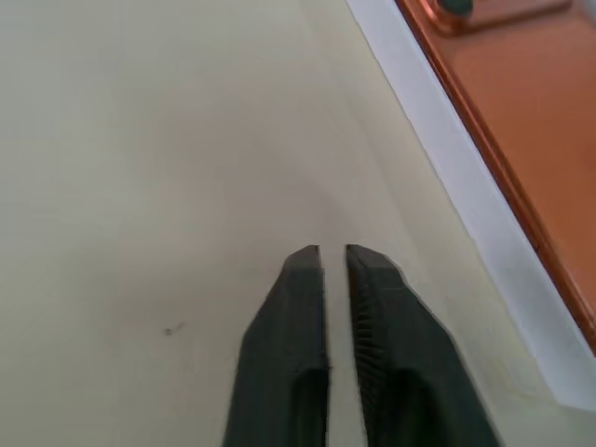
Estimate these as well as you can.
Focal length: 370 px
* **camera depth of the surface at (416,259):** 0.120 meters.
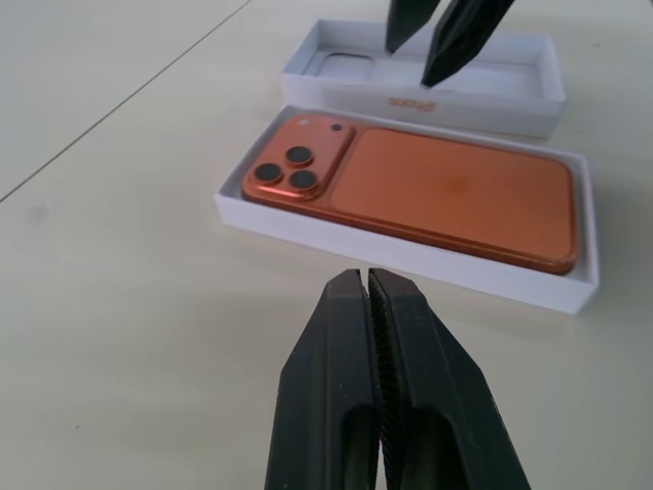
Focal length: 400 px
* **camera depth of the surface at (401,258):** 0.183 meters.
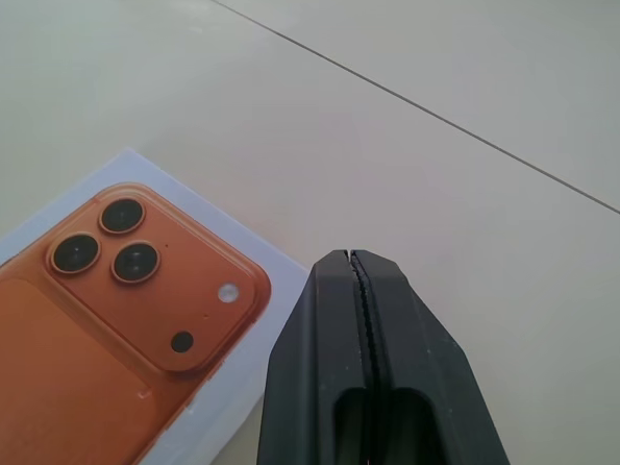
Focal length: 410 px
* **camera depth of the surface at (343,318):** 0.067 meters.
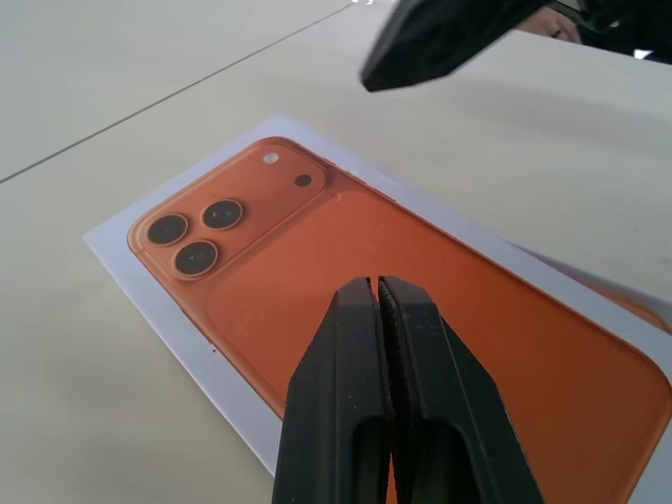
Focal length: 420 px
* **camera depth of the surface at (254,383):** 0.122 meters.
